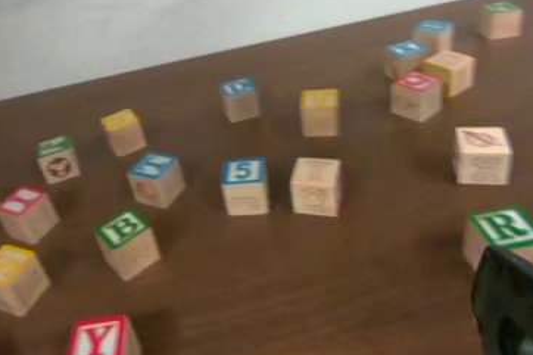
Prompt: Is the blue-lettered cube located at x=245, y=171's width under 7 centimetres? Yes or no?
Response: Yes

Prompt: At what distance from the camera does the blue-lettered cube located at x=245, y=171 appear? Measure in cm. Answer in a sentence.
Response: I'd estimate 35.1 centimetres.

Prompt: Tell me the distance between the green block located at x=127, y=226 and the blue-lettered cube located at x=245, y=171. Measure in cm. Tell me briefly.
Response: Best guess: 9.2 centimetres.

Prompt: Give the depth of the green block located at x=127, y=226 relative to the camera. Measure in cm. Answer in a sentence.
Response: That's 32.4 centimetres.

